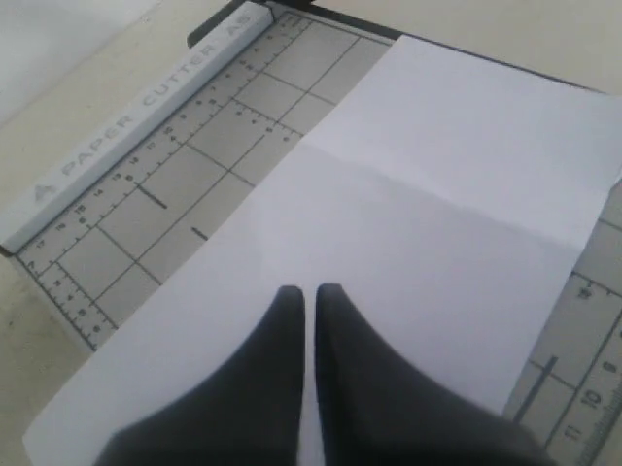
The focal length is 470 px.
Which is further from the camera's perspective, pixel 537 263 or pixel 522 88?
pixel 522 88

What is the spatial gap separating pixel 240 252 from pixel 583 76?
0.602 ft

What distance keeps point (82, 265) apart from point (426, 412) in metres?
0.158

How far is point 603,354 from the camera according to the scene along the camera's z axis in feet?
0.412

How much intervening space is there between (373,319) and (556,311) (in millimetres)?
51

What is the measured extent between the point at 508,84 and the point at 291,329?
14.0 centimetres

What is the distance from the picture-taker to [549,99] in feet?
0.568

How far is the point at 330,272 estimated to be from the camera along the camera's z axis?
15.6 centimetres

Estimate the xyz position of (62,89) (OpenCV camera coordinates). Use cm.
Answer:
(-16.4, -8.3, 32.2)

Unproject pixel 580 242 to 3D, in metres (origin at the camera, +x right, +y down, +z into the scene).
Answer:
(0.083, 0.009, 0.142)

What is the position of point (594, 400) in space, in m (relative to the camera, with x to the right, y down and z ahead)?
(0.074, 0.048, 0.121)

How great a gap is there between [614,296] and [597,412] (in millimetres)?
33

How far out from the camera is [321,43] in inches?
8.83

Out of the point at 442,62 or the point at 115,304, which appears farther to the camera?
the point at 442,62

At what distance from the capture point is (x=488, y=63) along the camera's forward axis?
0.625 feet

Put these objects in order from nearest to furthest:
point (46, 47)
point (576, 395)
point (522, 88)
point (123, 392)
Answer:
point (576, 395)
point (123, 392)
point (522, 88)
point (46, 47)

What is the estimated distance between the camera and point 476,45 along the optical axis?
0.253 m

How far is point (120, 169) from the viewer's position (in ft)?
0.685

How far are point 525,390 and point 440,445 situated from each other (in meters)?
0.082

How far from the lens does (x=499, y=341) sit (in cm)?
13.2

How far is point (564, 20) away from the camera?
0.247 meters

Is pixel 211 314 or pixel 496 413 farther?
pixel 211 314

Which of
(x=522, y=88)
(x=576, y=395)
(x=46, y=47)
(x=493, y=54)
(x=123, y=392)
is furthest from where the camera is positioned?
(x=46, y=47)
